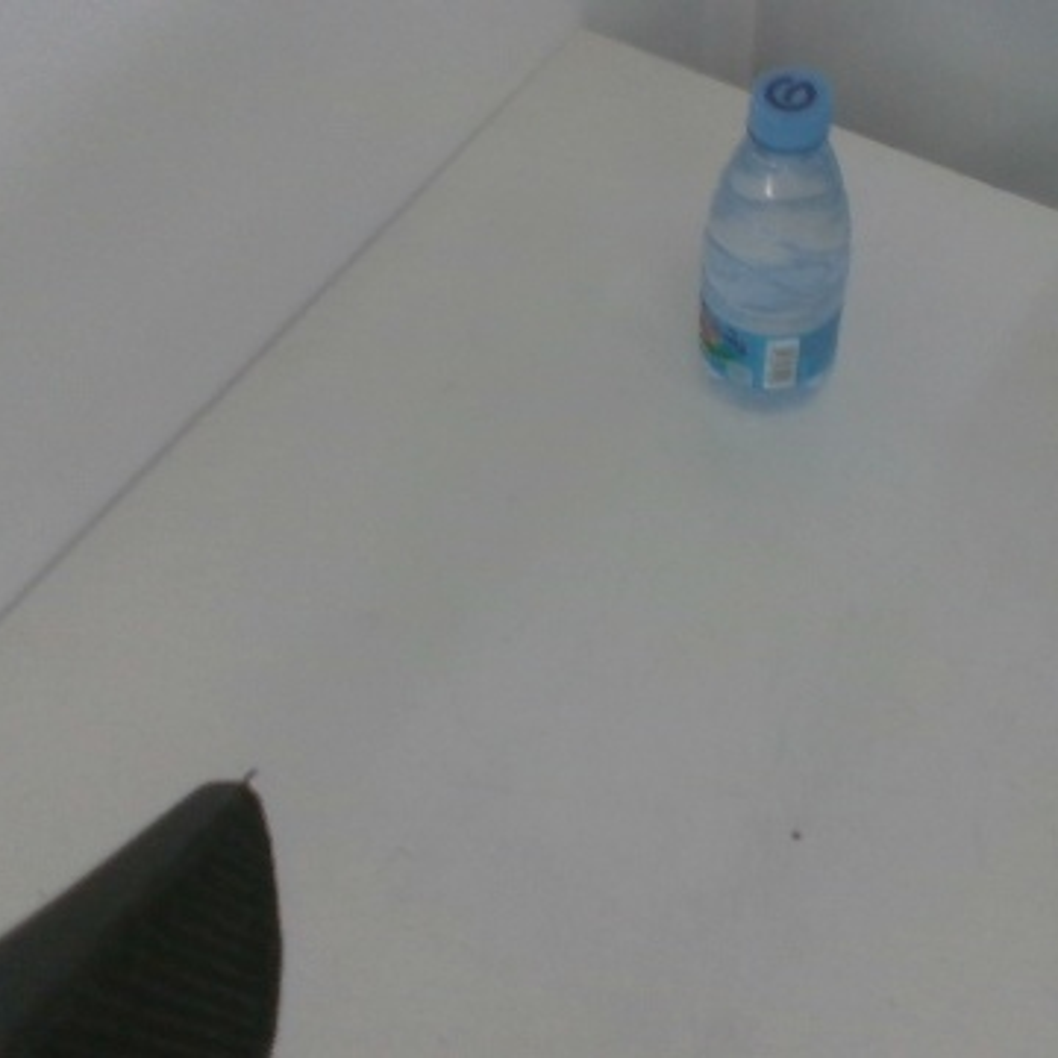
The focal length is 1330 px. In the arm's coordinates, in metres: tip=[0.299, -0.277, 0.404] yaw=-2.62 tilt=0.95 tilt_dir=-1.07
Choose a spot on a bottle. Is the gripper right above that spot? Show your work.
Bottle: pixel (774, 248)
Where the gripper would land: below the picture
Gap right in the picture ≈ 0.059 m
Gap up in the picture ≈ 0.349 m
Picture right, in the arm's axes = (cos(yaw), sin(yaw)) = (cos(-2.62), sin(-2.62)) = (-0.867, -0.498)
Picture up, in the arm's axes = (-sin(yaw), cos(yaw)) = (0.498, -0.867)
Move = gap right × picture right + gap up × picture up = 0.059 × (-0.867, -0.498) + 0.349 × (0.498, -0.867) = (0.123, -0.332) m
New position = tip + move = (0.299, -0.277) + (0.123, -0.332) = (0.422, -0.609) m
Length of the move = √(0.123² + (-0.332)²) = 0.354 m
Lined up (within 0.02 m)? 0.354 ≥ 0.02, so no
